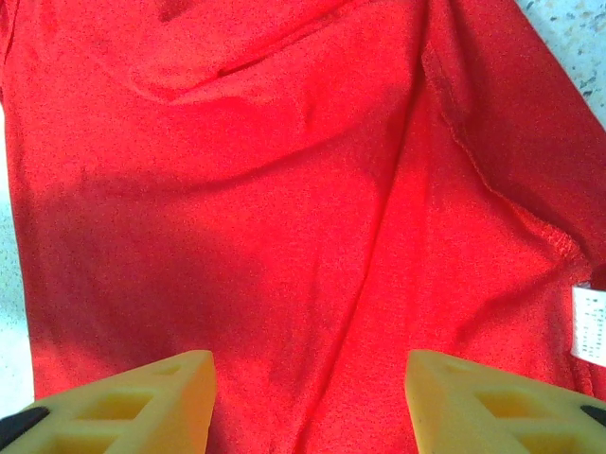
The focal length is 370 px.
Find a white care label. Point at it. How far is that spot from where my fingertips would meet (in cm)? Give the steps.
Where the fingertips would meet: at (309, 368), depth: about 9.3 cm
White care label: at (586, 326), depth: about 14.0 cm
Ahead = object depth - fingertip depth = 14.0 - 9.3 = 4.7 cm
Right of the fingertips: about 10.7 cm
Down from the fingertips: about 0.2 cm
Straight-line distance = sqrt(ahead^2 + right^2 + down^2) = sqrt(4.7^2 + 10.7^2 + 0.2^2) = 11.7 cm
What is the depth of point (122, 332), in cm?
28.6
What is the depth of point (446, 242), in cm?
17.0
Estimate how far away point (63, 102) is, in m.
0.33
